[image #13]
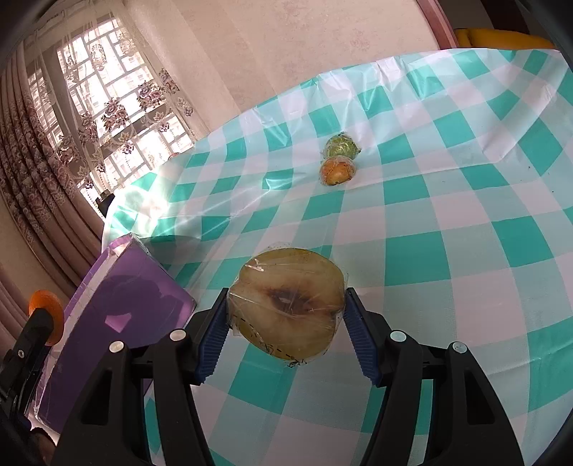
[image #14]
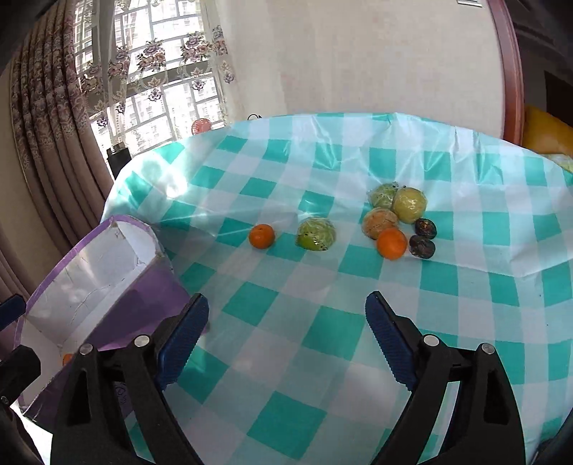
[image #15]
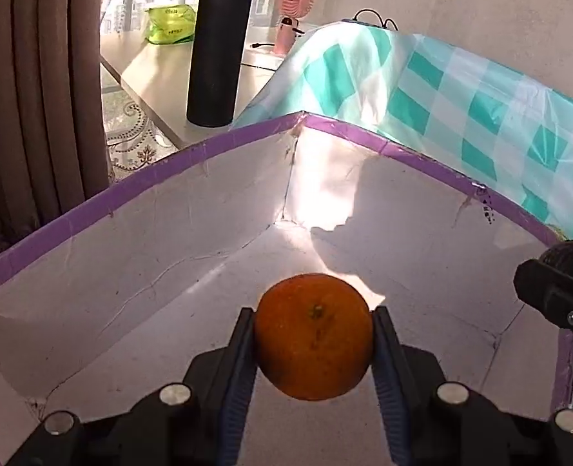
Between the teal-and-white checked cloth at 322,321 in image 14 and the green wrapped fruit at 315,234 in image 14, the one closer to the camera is the teal-and-white checked cloth.
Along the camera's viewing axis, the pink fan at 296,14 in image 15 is 76.3 cm out.
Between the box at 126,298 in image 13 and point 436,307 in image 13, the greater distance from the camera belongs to the box at 126,298 in image 13.
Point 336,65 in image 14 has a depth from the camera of 71.0 cm.
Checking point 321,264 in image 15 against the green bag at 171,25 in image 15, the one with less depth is point 321,264 in image 15.
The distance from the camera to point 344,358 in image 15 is 10.1 cm.
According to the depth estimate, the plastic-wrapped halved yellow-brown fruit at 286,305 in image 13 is 10.6 cm from the camera.
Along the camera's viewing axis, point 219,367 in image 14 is 20.1 cm out.
